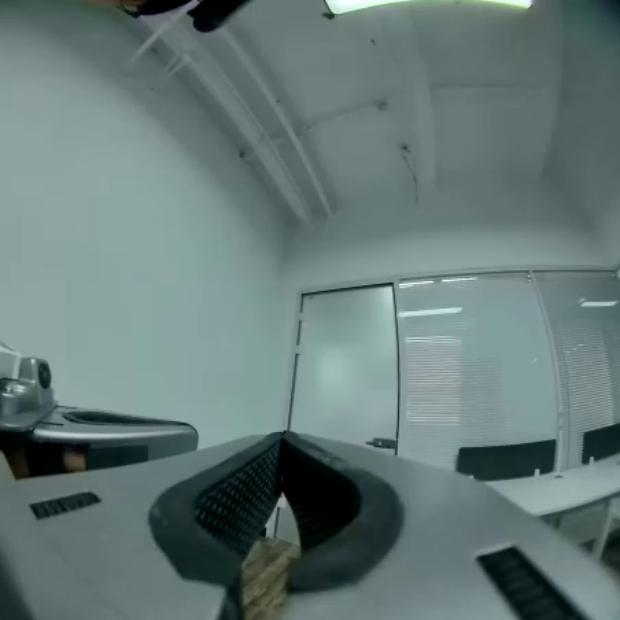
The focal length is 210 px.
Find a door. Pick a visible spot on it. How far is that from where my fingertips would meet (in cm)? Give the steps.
Where the fingertips would meet: at (271, 425), depth ≈ 10.7 cm
Door: at (347, 366), depth ≈ 167.6 cm
Forward = object depth - fingertip depth = 167.6 - 10.7 = 156.9 cm
Right of the fingertips ≈ 54.2 cm
Down from the fingertips ≈ 27.1 cm
Distance = √(forward² + right² + down²) = √(156.9² + 54.2² + 27.1²) = 168.2 cm
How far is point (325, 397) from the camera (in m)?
1.67
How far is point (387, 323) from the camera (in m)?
1.64
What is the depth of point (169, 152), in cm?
109.6
